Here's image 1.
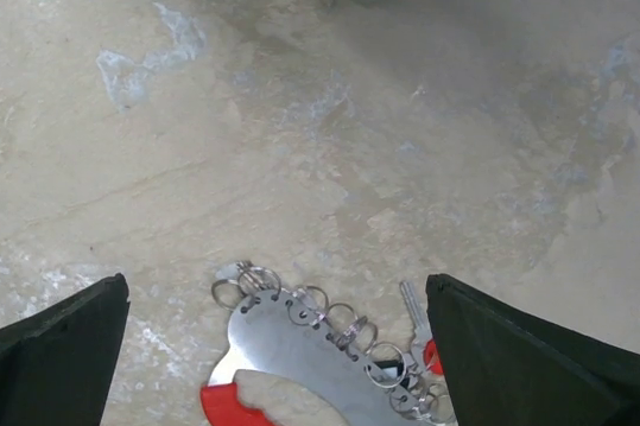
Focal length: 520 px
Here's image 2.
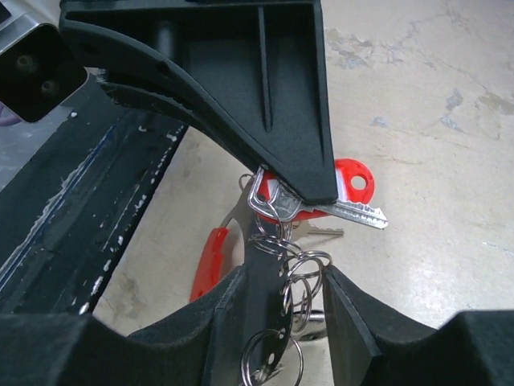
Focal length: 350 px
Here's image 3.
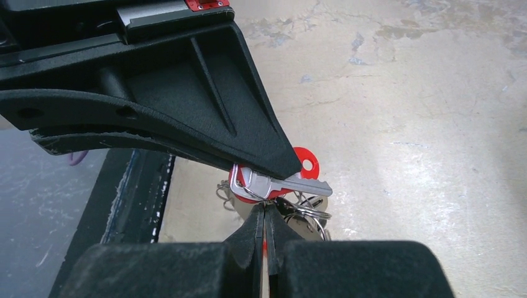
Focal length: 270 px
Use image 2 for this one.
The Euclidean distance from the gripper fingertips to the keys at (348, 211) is 4 centimeters.
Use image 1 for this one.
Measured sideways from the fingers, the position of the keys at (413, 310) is 8 centimeters to the right.
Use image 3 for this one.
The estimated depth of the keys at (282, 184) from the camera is 13 centimeters.
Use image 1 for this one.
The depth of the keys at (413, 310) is 30 centimeters.
